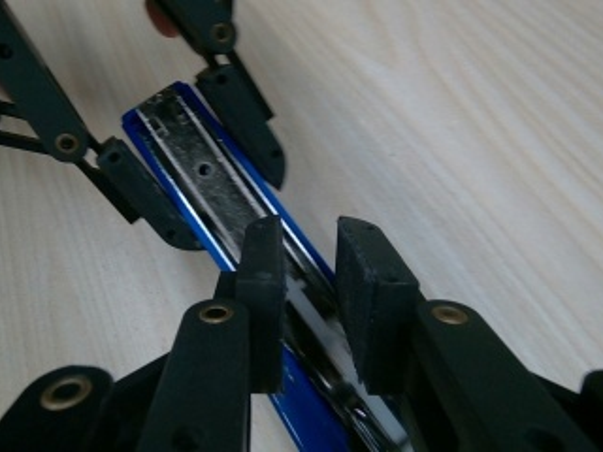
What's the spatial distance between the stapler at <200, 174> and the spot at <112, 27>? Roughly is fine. About 15 centimeters
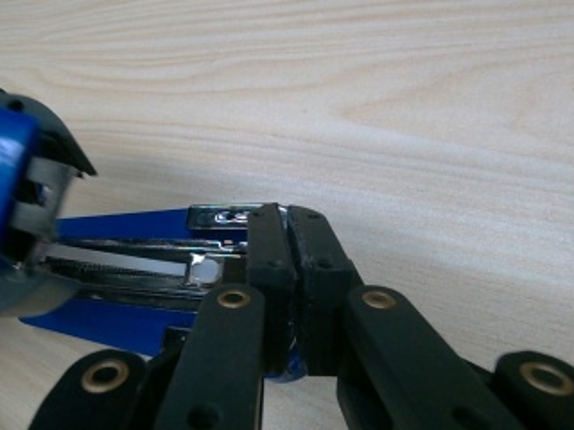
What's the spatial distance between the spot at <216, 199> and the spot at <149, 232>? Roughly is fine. About 3 centimeters
